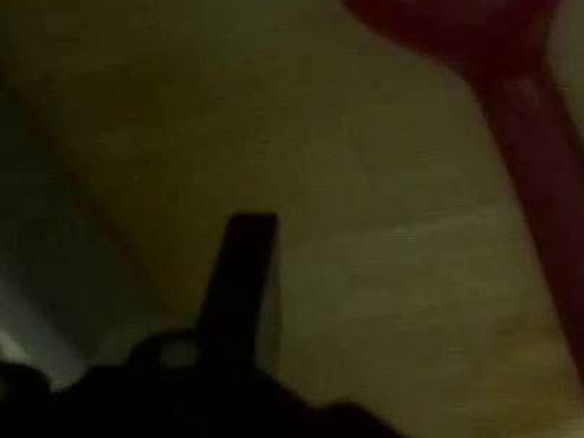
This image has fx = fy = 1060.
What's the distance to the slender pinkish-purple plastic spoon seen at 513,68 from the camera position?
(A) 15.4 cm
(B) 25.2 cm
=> (A)
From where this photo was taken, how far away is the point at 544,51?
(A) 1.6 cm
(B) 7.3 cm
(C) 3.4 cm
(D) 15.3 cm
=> (D)
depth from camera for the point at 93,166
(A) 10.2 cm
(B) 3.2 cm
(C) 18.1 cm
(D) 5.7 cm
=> (C)
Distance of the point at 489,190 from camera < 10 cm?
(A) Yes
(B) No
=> (B)
